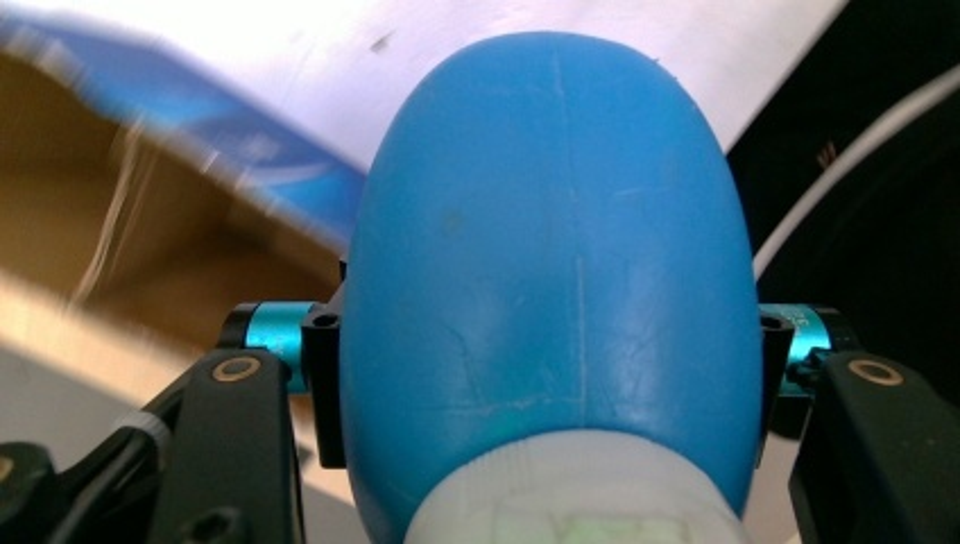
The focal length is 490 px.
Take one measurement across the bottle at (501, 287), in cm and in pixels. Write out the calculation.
Physical size ≈ 6.2 cm
Opposite edges: (345, 287), (755, 287)
Apparent size = 755 − 345 = 410 px
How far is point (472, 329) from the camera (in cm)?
6.5
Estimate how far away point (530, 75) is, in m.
0.077
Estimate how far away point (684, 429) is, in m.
0.062
